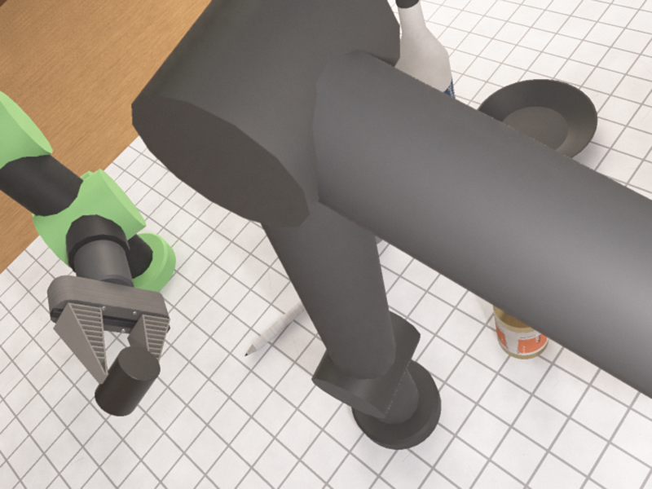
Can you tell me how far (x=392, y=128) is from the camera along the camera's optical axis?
8.38 inches

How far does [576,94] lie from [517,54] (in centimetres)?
15.7

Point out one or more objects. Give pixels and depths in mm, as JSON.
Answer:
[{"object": "cylinder", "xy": [127, 381], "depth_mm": 534}, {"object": "marker", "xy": [276, 328], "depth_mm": 847}, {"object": "plate", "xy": [546, 113], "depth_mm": 914}]

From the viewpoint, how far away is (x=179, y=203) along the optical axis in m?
1.060

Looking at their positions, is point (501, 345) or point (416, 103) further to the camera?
point (501, 345)

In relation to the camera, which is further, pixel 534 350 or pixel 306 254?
pixel 534 350

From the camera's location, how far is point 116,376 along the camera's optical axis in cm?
53.6

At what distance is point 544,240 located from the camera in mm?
200

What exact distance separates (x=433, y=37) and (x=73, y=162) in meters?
2.192

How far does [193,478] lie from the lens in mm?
781

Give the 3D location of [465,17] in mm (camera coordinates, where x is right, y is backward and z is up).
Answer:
(262, -1090, 426)

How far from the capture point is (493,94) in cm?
94.0

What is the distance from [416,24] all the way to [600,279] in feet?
1.994

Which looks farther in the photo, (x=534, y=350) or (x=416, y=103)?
(x=534, y=350)

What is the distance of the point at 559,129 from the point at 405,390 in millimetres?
499

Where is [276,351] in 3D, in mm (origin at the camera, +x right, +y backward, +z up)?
(-72, -843, -156)

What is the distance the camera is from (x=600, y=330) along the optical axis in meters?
0.201

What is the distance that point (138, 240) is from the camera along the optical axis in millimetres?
931
